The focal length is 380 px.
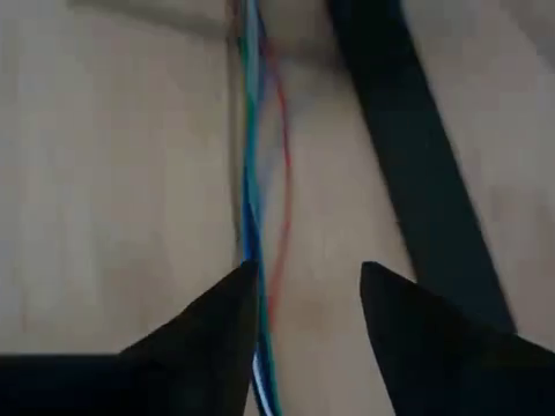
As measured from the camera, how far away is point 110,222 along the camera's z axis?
0.229m

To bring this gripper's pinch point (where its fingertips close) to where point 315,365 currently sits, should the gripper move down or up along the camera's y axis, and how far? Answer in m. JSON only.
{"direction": "down", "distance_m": 0.074}

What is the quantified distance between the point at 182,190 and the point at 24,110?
0.373 ft

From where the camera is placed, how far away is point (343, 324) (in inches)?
9.00

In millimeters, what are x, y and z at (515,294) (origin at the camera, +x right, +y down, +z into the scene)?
(156, 57, 242)

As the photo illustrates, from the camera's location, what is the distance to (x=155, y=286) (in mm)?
224

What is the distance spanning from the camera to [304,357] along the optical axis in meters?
0.222

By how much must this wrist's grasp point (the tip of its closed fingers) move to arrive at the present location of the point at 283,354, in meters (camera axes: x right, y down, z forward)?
(-0.007, 0.067, 0.112)

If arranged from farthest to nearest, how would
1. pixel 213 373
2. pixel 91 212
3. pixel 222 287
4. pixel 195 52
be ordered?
pixel 195 52 > pixel 91 212 > pixel 222 287 > pixel 213 373

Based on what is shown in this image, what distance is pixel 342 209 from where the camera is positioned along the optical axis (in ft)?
0.803

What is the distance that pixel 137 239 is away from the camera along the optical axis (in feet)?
0.750

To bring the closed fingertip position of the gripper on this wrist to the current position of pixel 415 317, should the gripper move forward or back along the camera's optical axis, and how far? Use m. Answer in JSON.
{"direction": "back", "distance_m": 0.037}

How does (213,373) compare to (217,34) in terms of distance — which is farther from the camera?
(217,34)

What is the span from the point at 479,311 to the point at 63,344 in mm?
252

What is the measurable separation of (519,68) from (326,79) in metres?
0.152

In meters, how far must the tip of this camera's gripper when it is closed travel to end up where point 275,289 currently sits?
0.125

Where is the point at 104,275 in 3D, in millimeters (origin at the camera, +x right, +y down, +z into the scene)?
(-103, 40, 222)

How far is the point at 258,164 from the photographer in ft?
0.808

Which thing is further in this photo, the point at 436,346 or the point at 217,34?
the point at 217,34

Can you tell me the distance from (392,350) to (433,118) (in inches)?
8.65

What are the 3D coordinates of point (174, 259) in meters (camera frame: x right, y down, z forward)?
(-0.063, 0.031, 0.228)

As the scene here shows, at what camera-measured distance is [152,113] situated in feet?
0.810

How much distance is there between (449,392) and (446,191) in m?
0.211

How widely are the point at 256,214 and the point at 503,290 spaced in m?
0.168

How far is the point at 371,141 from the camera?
0.257 m

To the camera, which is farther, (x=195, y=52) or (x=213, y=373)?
(x=195, y=52)

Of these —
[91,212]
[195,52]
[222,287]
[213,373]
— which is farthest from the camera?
[195,52]
